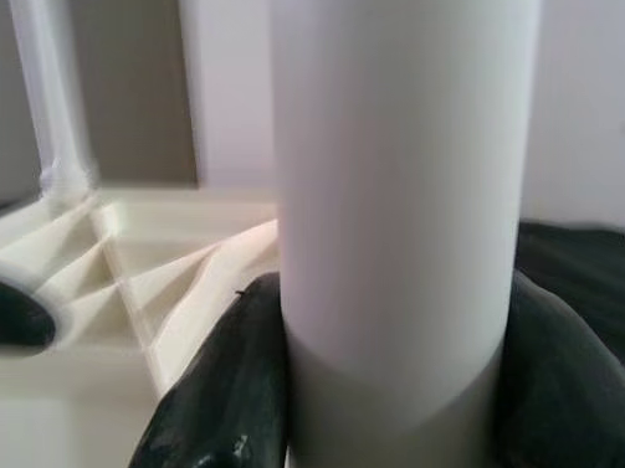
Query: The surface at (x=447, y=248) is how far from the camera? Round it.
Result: about 6 centimetres
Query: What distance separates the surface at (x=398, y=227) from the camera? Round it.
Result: about 6 centimetres
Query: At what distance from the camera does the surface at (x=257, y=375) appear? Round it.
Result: about 6 centimetres
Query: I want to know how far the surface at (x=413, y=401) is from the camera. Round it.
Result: about 6 centimetres
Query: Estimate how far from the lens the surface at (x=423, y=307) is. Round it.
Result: about 6 centimetres
